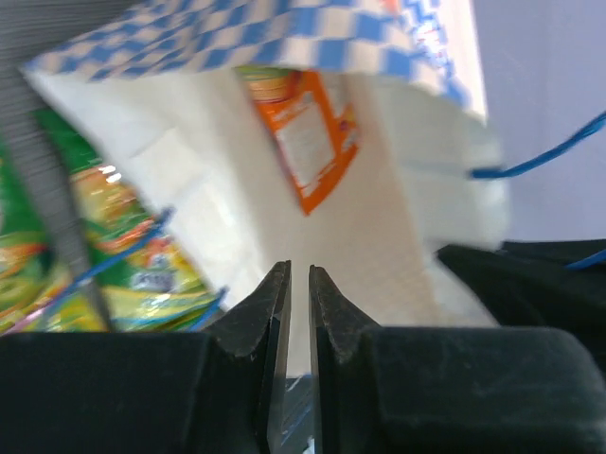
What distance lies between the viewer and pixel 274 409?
0.09 meters

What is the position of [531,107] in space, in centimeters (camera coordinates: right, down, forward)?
(33.7, -18.0, 54.3)

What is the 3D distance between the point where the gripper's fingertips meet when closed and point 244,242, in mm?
156

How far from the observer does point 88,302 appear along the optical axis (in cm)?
22.6

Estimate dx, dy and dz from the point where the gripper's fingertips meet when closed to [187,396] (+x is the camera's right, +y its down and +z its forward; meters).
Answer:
(-0.009, -0.001, -0.115)

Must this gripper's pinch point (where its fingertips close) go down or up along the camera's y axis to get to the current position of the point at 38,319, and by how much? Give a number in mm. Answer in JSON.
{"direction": "down", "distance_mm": 31}

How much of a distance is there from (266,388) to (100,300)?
0.681ft

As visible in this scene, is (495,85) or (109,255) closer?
(109,255)

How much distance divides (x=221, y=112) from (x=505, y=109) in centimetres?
47.7

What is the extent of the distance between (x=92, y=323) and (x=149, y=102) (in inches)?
5.61

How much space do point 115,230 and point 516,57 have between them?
0.57 meters

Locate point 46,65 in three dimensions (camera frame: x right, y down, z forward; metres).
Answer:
(-0.140, -0.089, 0.200)

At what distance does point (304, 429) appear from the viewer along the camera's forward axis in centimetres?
42.2

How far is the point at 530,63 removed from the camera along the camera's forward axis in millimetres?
518

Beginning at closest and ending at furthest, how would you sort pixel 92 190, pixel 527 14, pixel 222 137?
1. pixel 92 190
2. pixel 222 137
3. pixel 527 14

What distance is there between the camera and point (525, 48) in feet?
1.68

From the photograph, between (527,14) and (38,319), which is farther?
(527,14)

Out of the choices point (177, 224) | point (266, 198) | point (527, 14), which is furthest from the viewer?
point (527, 14)

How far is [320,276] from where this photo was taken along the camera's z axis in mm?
126

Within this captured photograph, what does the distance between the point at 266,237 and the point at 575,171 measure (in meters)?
0.51

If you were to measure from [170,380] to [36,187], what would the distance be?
234 mm

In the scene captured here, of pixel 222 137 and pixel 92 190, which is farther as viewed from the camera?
pixel 222 137

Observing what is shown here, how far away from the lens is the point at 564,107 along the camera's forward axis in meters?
0.52

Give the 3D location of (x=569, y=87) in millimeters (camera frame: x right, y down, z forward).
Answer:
(366, -195, 505)

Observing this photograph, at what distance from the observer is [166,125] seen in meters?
0.25

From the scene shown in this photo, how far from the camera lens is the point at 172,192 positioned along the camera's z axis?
0.25m

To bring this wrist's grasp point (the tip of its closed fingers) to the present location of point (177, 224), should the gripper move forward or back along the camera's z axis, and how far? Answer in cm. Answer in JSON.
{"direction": "forward", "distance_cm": 10.3}
